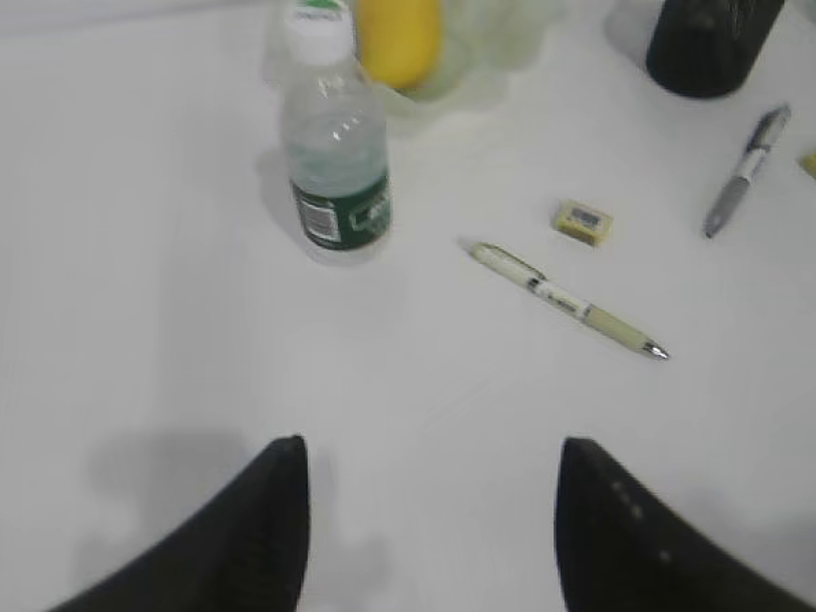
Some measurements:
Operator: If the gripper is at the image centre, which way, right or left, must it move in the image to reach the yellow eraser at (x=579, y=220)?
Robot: right
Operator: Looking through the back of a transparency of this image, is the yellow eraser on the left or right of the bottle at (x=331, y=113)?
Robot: left
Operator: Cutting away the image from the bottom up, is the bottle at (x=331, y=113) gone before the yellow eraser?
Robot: no
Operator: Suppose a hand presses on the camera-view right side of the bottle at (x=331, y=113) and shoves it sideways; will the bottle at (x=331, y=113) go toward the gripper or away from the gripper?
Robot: away from the gripper
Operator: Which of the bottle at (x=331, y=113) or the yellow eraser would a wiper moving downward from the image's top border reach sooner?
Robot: the bottle
